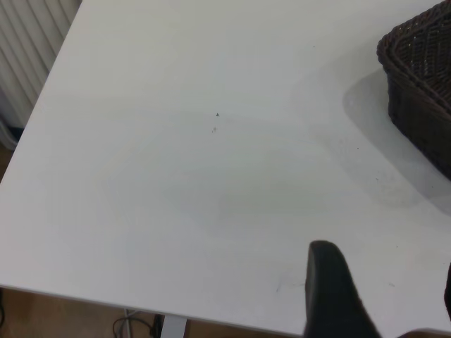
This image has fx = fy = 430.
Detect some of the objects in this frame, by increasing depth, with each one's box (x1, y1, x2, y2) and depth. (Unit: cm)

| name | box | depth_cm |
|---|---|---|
| dark brown wicker basket | [377, 0, 451, 179] | 49.9 |
| white radiator | [0, 0, 81, 127] | 77.7 |

